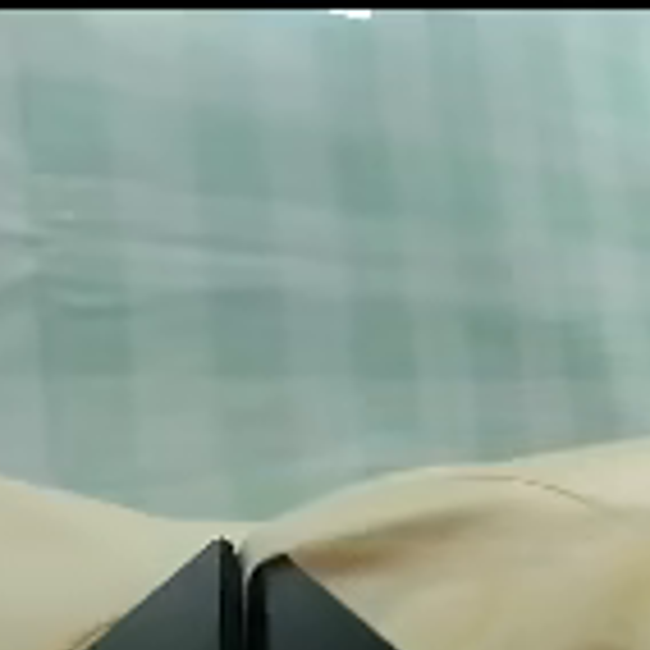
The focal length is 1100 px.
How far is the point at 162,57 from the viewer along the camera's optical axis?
446 millimetres

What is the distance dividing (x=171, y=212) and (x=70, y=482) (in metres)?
0.116

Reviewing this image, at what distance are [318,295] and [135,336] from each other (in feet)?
0.303

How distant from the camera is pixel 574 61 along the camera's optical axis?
61.5 cm

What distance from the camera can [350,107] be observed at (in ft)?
1.657

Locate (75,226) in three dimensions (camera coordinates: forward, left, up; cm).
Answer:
(40.6, 9.2, 3.6)

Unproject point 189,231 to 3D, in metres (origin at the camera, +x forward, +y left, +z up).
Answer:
(0.437, 0.053, 0.037)

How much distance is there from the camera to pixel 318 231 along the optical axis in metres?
0.478

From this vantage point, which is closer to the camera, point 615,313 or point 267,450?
point 267,450

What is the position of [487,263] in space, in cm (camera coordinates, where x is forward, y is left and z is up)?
(54.1, -7.8, 3.0)

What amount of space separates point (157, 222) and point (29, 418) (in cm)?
9.7

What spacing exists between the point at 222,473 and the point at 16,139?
0.477 ft

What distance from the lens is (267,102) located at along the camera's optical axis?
475 mm

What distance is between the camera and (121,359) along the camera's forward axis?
1.325ft

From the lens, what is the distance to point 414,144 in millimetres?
526

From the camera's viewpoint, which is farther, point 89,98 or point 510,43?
point 510,43

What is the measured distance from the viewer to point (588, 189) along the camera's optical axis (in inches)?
23.68

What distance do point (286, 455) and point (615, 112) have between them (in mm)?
309

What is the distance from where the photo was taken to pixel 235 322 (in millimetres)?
440

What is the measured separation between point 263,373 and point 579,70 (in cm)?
28.4
